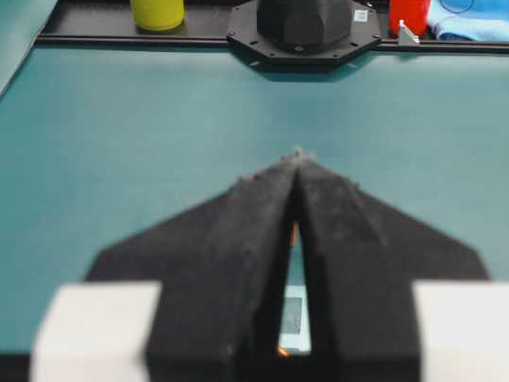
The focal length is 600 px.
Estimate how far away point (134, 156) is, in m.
0.620
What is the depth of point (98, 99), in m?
0.717
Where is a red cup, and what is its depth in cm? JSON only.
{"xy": [408, 5], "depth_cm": 80.8}
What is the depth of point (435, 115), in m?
0.696
